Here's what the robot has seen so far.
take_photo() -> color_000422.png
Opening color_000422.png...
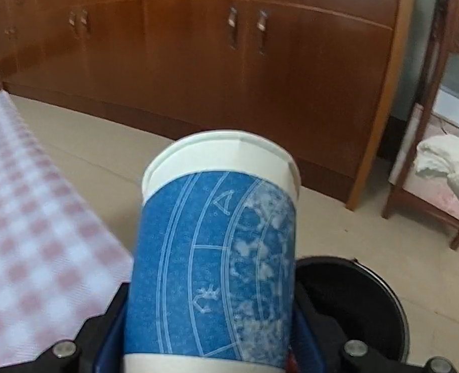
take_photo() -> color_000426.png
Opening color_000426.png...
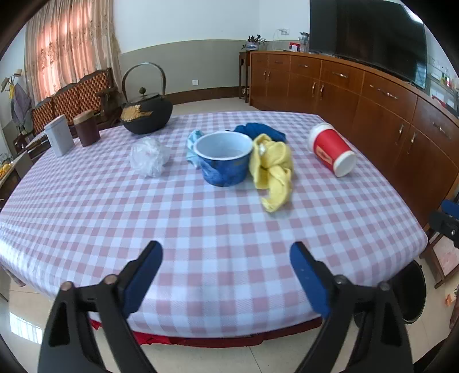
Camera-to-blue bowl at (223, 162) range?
The camera is 8.3 in from the blue bowl at (223, 162).
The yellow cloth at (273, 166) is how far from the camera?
9.1 in, roughly.
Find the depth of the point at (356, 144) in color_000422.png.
Its depth is about 31.7 in.
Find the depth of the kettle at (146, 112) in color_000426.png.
It's about 14.0 in away.
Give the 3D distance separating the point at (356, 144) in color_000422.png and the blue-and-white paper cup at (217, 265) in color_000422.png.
32.3 in
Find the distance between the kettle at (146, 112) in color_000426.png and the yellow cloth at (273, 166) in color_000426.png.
~12.7 in
